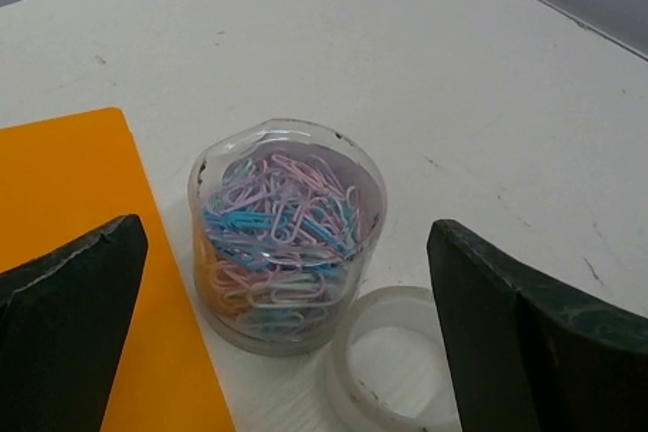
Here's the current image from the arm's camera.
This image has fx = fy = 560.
The paperclip jar lies ahead of the gripper tips, along the gripper axis, by 0.017 m.
